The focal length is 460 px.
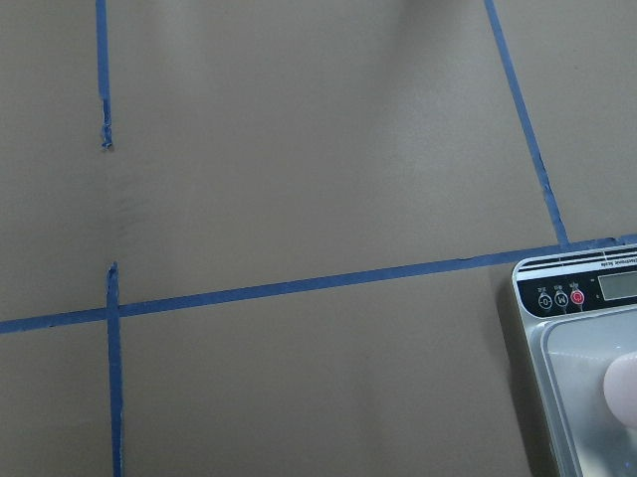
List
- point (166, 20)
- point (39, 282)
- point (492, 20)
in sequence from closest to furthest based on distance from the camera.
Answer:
point (39, 282) < point (166, 20) < point (492, 20)

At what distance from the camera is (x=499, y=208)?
0.429m

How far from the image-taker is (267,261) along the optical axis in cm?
40.0

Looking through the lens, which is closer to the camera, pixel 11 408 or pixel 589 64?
pixel 11 408

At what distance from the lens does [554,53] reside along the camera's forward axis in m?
0.480

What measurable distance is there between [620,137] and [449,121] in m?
0.175

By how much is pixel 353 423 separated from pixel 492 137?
0.294 meters

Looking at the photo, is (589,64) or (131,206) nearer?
(131,206)

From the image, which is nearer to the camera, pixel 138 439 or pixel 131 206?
pixel 138 439

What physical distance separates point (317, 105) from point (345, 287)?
177 millimetres

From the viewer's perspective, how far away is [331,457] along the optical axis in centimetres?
36.3

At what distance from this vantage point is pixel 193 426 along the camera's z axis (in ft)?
1.185

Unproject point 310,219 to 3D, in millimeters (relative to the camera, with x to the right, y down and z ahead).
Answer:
(-8, -20, 413)

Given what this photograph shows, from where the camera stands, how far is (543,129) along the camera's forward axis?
0.455 m

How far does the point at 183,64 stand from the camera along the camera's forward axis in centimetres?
44.4

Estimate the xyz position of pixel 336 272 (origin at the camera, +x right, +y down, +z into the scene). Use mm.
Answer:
(16, 27, 402)

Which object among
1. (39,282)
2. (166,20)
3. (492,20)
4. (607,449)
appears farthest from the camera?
(492,20)

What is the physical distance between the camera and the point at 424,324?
0.396 metres

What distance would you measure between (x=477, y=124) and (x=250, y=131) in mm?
219

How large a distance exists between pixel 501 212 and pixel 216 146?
26.9 centimetres

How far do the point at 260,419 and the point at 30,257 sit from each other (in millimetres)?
234

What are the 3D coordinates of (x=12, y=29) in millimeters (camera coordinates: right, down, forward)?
(-294, -204, 440)

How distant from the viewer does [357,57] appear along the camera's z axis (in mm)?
461
